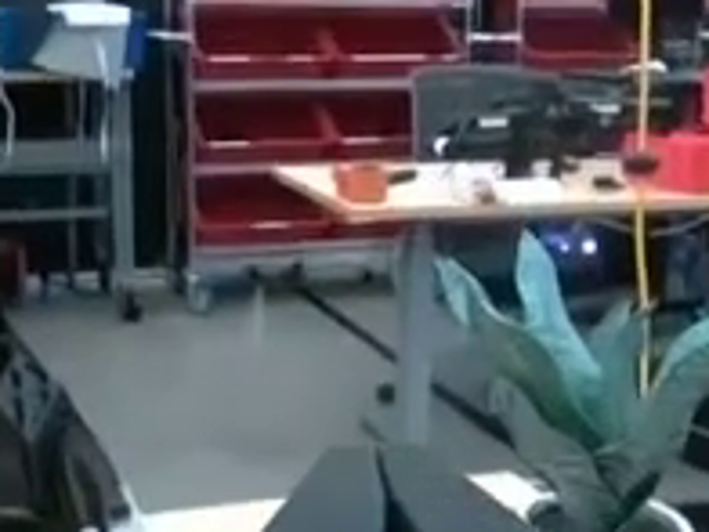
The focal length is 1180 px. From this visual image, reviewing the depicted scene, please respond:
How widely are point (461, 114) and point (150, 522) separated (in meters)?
2.22

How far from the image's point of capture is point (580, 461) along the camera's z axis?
60.6 centimetres

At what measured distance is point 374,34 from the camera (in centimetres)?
394.0

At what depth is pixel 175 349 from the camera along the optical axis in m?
3.67

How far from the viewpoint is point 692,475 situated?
293.9cm

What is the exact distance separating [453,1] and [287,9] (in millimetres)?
580

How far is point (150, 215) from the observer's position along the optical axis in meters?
3.93

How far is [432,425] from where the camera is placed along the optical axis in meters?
3.06

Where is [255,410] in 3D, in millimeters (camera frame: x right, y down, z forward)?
(-281, 398, 3202)

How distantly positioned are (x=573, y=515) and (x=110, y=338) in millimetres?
3276

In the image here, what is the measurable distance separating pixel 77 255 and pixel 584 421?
3.58 meters

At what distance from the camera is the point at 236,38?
12.463ft

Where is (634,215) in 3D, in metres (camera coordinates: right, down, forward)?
(0.576, -0.105, 2.501)

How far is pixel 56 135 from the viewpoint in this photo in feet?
12.58

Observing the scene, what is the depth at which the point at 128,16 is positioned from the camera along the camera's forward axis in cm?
362.5

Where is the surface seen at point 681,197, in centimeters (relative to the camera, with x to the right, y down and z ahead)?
(69.6, -14.7, 259.1)

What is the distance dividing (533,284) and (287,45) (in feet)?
10.85
